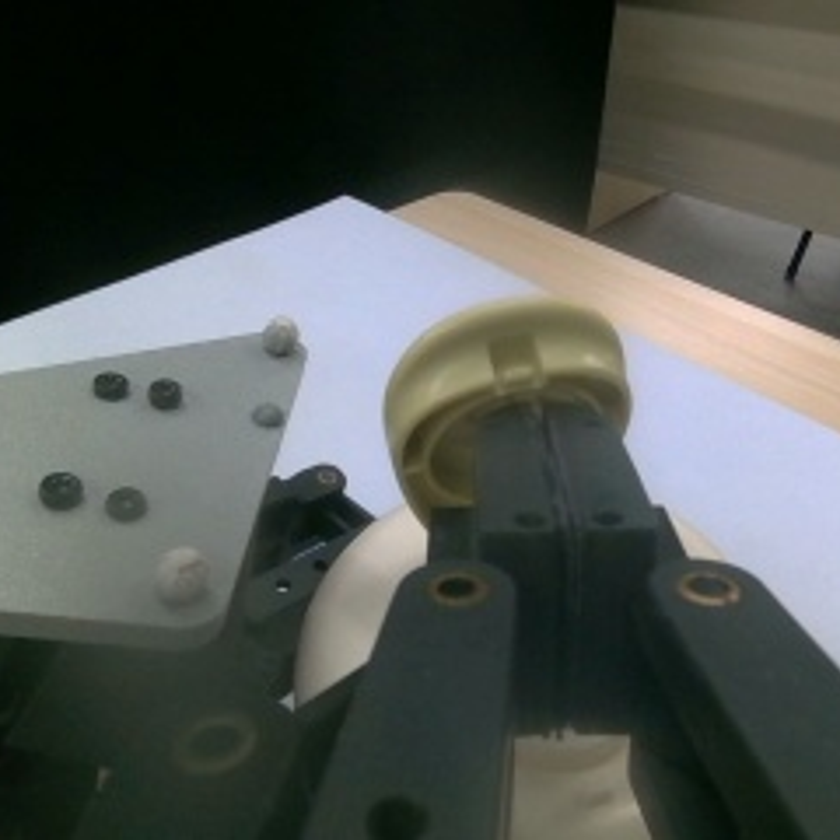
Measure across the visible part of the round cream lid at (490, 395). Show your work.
True size ≈ 3.5 cm
Edge pixels: (391, 443), (615, 336)
Size in pixels = √((615 - 391)² + (443 - 336)²) = 248 px
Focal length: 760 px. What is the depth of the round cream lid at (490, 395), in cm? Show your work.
Distance = focal length · true size / size in pixels = 760 · 3.5 / 248 = 10.7 cm
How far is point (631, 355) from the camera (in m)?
0.381
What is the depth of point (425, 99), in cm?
100.1
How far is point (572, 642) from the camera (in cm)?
7.9
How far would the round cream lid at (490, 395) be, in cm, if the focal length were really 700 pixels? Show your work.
Distance = focal length · true size / size in pixels = 700 · 3.5 / 248 = 9.9 cm
